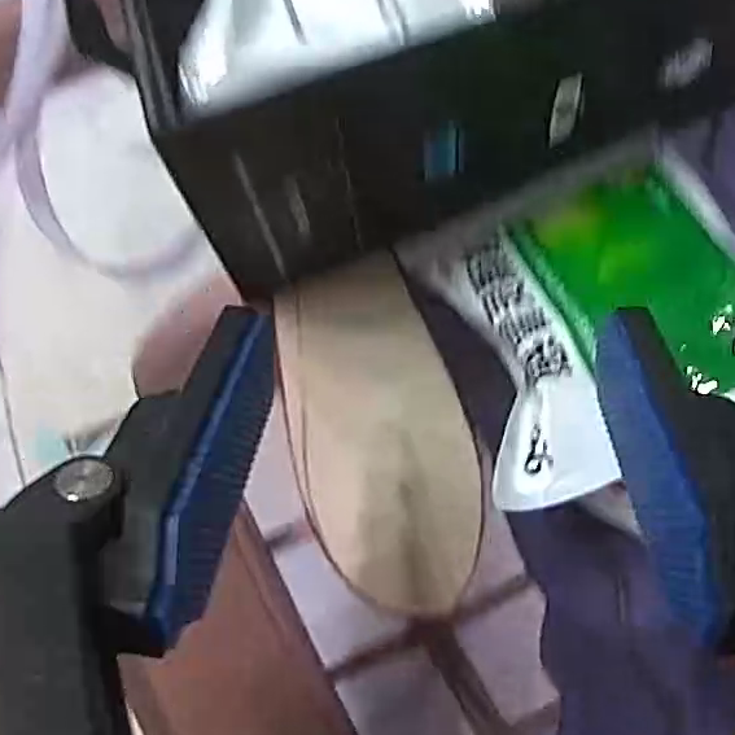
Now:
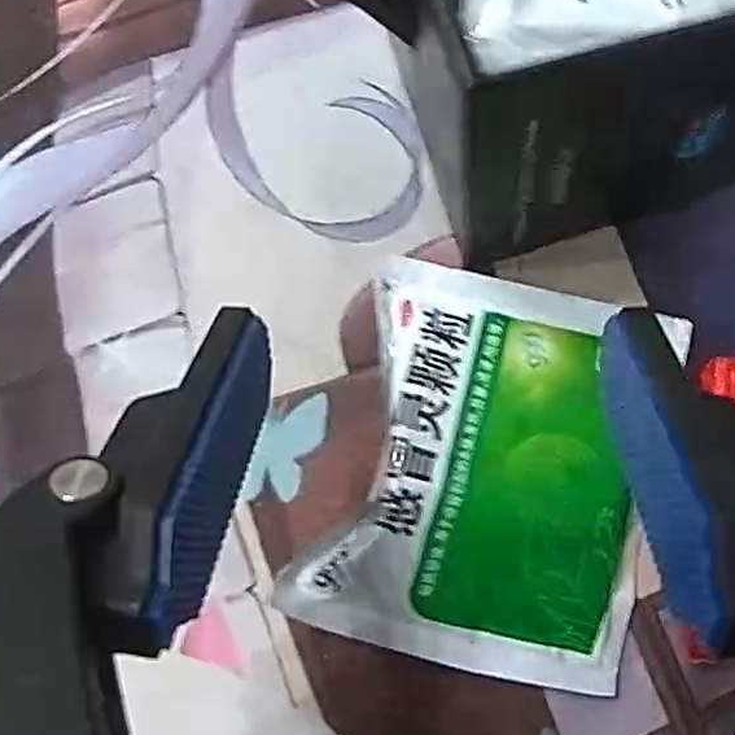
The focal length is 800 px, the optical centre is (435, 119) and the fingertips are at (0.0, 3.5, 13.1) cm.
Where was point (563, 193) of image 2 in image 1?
[305, 224]
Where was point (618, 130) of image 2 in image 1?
[336, 159]
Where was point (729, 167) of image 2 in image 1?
[486, 184]
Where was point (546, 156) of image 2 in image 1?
[269, 191]
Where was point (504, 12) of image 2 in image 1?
[222, 54]
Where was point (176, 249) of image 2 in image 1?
out of view
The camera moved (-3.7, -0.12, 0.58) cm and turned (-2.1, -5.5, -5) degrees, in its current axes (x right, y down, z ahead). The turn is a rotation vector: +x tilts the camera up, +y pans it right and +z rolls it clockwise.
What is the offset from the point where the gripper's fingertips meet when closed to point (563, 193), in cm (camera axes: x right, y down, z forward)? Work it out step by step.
In image 1: (305, 224)
Lens distortion: small
Without the rotation = (305, 224) rotated by (2.1, 5.5, 5) degrees = (376, 185)
Shift in x = 376 - 563 = -187 px
Pixels from centre = 376 - 435 = -59 px
Depth = (focal length × move right - pixels from centre × move ahead) / shift = (800 × (-3.7) - (-59) × 0.58) / (-187) = (-2960 - (-34.22)) / (-187) = -2925.78 / (-187) = 15.6 cm
Right of the camera = (x - centre x) × depth / focal length = (563 - 435) × 15.6 / 800 = 2.5 cm
Down from the camera = (y - centre y) × depth / focal length = (193 - 119) × 15.6 / 800 = 1.4 cm
From the fingertips = (right, down, depth) - fingertips = (2.5, 1.4, 15.6) - (0.0, 3.5, 13.1) = (2.5, -2.1, 2.5) cm
Would the fingertips close on that exact spot? no
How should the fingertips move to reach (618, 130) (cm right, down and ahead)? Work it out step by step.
In image 1: (336, 159)
Lens distortion: small
Without the rotation = (336, 159) rotated by (2.1, 5.5, 5) degrees = (411, 124)
Shift in x = 411 - 618 = -207 px
Pixels from centre = 411 - 435 = -24 px
Depth = (focal length × move right - pixels from centre × move ahead) / shift = (800 × (-3.7) - (-24) × 0.58) / (-207) = (-2960 - (-13.92)) / (-207) = -2946.08 / (-207) = 14.2 cm
Right of the camera = (x - centre x) × depth / focal length = (618 - 435) × 14.2 / 800 = 3.2 cm
Down from the camera = (y - centre y) × depth / focal length = (130 - 119) × 14.2 / 800 = 0.2 cm
From the fingertips = (right, down, depth) - fingertips = (3.2, 0.2, 14.2) - (0.0, 3.5, 13.1) = (3.2, -3.3, 1.1) cm
Would the fingertips close on that exact spot? no
